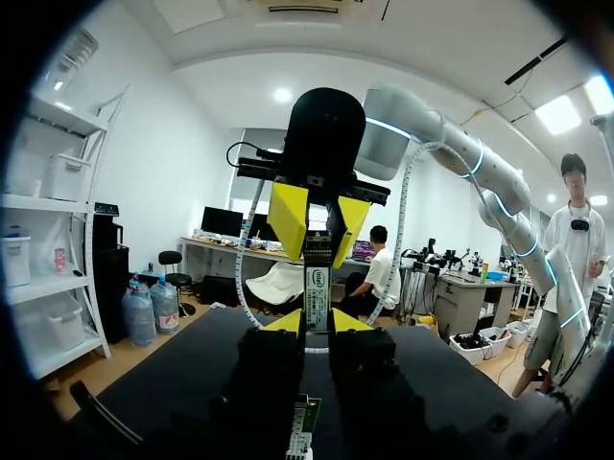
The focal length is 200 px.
Please compute the straight-line distance between the point at (240, 88) and the optical module @ (317, 288). (Unit: mm)
about 2521 millimeters
If you measured from the camera, would the point at (202, 354) or the optical module @ (317, 288) be closer?
the optical module @ (317, 288)
Which of these is closer to the viewer: the point at (260, 120) or the point at (174, 336)?
the point at (174, 336)
Find out if the point at (207, 345) is farther than 200 millimeters from the camera
yes
How much distance lies between the point at (467, 333) and the point at (202, 354), point to point (mm)?
about 2109 millimeters
Let me know the depth of the point at (467, 333). (Unit: mm)
about 1355 millimeters
Depth of the point at (247, 148) from the viewer (mm)?
about 3021 millimeters
distance camera the point at (240, 88)
(Unit: mm)
about 1747 millimeters
